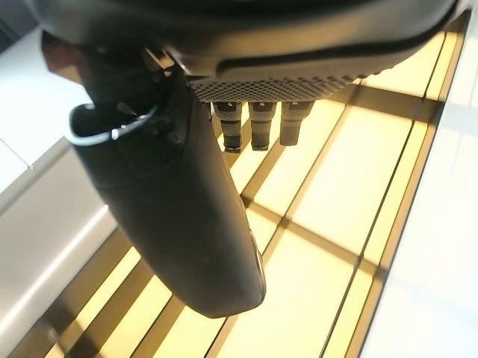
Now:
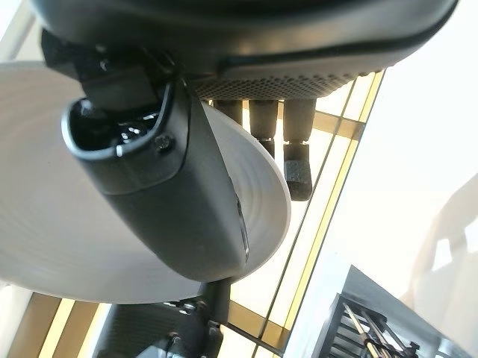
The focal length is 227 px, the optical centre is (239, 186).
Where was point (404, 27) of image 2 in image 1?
on the gripper
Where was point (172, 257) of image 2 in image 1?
on the gripper
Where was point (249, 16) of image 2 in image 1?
on the gripper
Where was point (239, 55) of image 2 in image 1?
on the gripper
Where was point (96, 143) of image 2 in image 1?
on the gripper
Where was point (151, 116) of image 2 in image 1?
moved
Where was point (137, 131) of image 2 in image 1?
moved
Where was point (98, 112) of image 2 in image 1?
on the gripper
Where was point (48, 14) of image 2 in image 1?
on the gripper
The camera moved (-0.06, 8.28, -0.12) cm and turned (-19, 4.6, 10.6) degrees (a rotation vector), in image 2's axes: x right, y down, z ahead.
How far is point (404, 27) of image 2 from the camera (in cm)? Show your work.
Match in image 1: it moves with the camera, so can't triangulate
Estimated depth ≈ 4.4 cm
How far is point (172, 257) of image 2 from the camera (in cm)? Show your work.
Match in image 1: it moves with the camera, so can't triangulate
Estimated depth ≈ 7.7 cm
